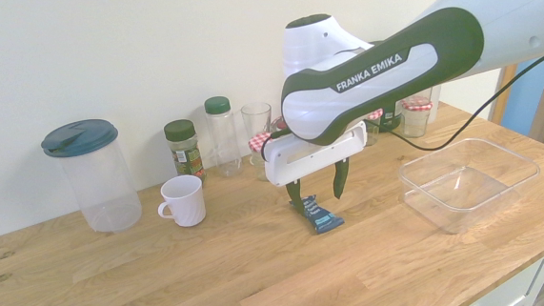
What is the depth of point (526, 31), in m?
0.32
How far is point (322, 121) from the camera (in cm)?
45.3
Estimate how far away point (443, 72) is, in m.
0.35
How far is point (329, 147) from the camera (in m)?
0.67
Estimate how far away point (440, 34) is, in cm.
33.4
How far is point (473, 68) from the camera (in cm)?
34.9
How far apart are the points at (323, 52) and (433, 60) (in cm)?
21.3
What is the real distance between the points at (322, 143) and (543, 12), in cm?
25.8
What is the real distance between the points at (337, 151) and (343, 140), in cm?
2.1
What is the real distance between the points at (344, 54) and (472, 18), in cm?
19.7
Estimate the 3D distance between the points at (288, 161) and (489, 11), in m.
0.38
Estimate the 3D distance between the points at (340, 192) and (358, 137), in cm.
12.1
